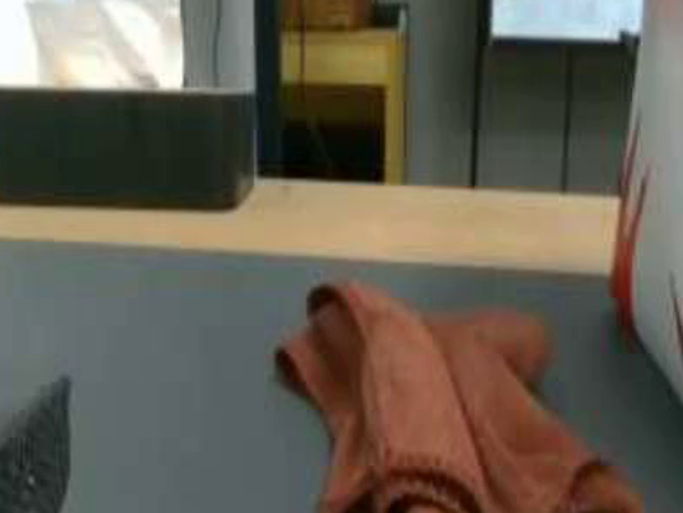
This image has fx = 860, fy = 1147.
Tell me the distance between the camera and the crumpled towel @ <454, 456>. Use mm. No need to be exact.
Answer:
281 mm
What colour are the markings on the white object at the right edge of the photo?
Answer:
Red
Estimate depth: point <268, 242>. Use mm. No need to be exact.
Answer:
671 mm
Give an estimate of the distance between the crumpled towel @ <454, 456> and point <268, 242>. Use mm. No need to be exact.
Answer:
405 mm
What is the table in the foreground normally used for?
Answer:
Supporting objects or working on
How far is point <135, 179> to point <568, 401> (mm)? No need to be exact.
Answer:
480 mm
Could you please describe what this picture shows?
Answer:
A crumpled reddish-brown cloth lies on a grey surface with a light wood-coloured strip behind it, alongside a dark box-like object at the upper left and a white object with red markings at the right.
